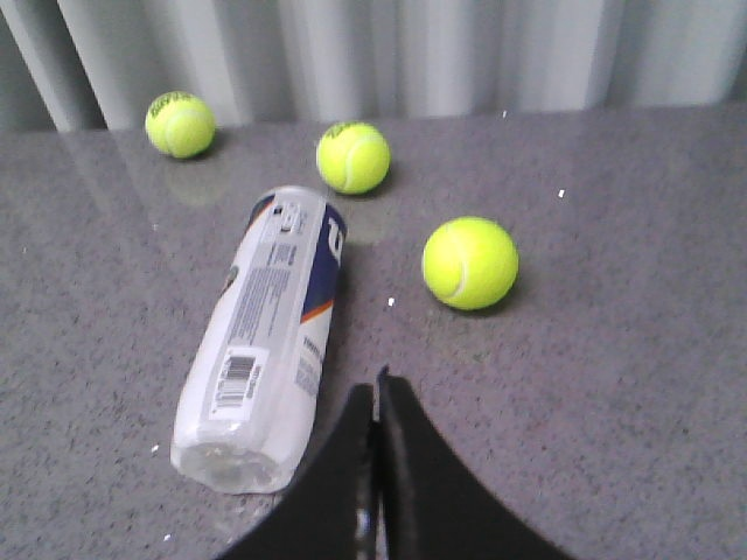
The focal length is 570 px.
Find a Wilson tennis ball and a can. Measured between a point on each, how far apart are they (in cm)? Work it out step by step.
Wilson tennis ball: pixel (180, 123), depth ≈ 57.6 cm
Can: pixel (248, 403), depth ≈ 28.8 cm
Offset across the image ≈ 24.7 cm
Depth offset = 57.6 - 28.8 = 28.8 cm
Total distance = √(offset across the image² + depth offset²) = √(24.7² + 28.8²) = 37.9 cm
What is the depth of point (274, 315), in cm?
33.3
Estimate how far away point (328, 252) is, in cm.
39.9
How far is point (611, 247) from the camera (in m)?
0.46
